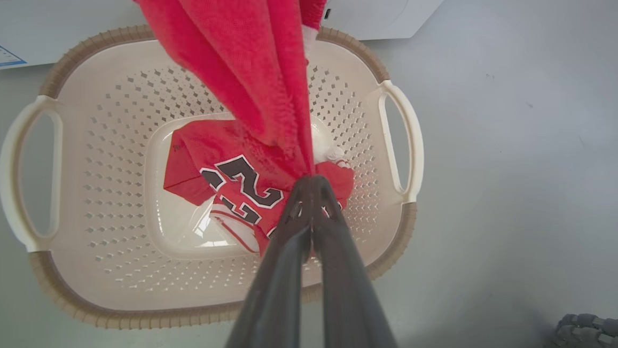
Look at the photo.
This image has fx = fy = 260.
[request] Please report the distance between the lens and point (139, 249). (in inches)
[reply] 11.9 in
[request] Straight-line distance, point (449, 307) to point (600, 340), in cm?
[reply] 17.4 cm
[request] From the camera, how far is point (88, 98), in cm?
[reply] 24.0 cm
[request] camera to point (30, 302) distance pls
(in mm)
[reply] 319 mm
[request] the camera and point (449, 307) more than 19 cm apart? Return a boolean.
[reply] true
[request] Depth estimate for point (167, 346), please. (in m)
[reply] 0.330 m
